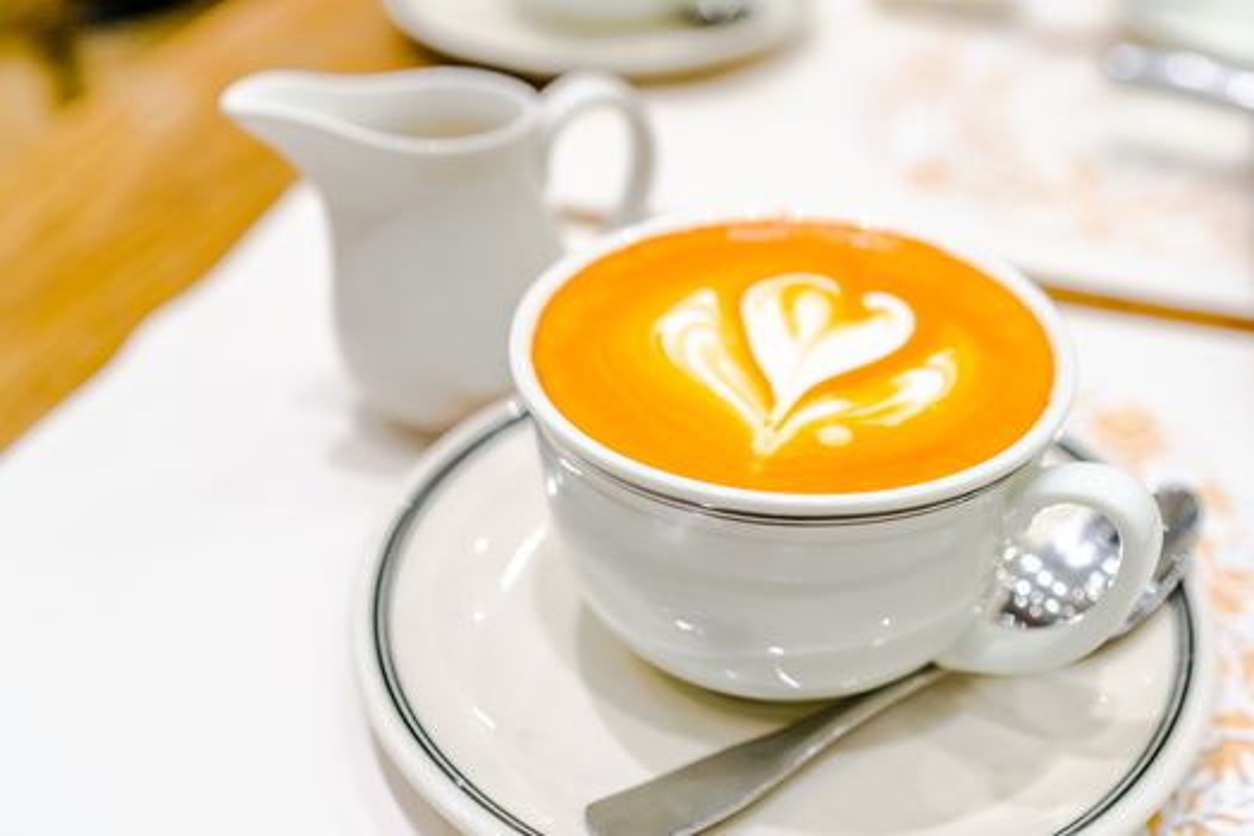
### At what distance from the camera does the white milk pitcher appear?
~17.2 inches.

### For this image, is the spot at pixel x=607, y=173 less than 40 inches away from the camera?
Yes.

### What depth does the camera see the cup handle at pixel x=1111, y=603 at?
~14.0 inches.

### In this picture, how far from the camera is the spot at pixel x=782, y=275?
~15.9 inches.

### What's the depth to the cup rim at pixel x=763, y=495?
~13.1 inches.

### How far into the scene is the orange coffee beverage, counting from the camera?
~15.0 inches.

### From the camera, how far is the white ceramic cup at pixel x=825, y=550?
~13.3 inches.

### Which of the spot at pixel x=345, y=710 and the spot at pixel x=48, y=457 is at the greater distance from the camera?
The spot at pixel x=48, y=457.

